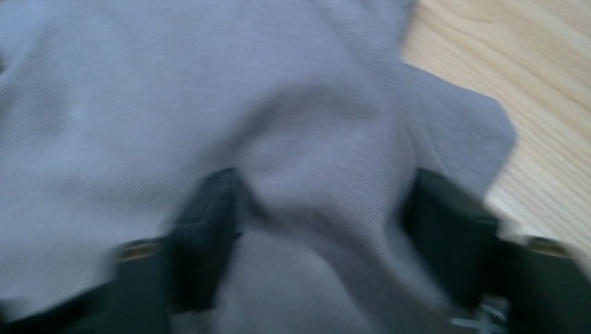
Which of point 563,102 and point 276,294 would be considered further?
point 563,102

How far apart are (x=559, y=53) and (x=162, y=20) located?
193mm

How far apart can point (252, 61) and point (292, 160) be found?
0.06 metres

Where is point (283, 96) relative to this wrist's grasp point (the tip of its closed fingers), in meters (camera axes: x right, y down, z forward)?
(-0.013, -0.033, 0.001)

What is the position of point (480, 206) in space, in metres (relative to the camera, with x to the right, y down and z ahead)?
(0.045, 0.010, 0.073)

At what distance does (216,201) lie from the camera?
7.8 centimetres

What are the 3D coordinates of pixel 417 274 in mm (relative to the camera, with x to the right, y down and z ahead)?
(34, 30, 84)

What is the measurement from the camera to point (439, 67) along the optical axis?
142 millimetres

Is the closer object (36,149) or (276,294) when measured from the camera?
(276,294)

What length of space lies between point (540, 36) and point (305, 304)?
162mm

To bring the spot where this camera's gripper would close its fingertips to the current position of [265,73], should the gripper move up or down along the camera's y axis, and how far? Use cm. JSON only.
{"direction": "up", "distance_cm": 4.5}

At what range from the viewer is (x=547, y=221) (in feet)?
0.38

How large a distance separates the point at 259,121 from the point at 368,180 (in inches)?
1.81

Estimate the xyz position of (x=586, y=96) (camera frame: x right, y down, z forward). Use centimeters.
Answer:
(12.6, -3.0, 13.1)

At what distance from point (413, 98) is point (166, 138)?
0.10 meters

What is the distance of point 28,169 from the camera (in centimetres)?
11.8

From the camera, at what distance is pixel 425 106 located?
0.11 metres

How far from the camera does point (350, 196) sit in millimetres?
90

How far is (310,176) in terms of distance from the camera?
3.74 inches

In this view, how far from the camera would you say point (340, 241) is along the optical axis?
9.0 cm

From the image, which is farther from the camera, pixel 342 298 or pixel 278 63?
pixel 278 63

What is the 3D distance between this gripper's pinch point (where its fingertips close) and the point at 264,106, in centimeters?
3.5

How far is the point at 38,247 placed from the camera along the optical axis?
0.10 meters

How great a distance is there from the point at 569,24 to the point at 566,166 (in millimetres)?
74

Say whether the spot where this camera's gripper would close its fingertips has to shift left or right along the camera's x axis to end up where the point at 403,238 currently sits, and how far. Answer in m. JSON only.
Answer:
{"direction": "right", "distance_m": 0.024}
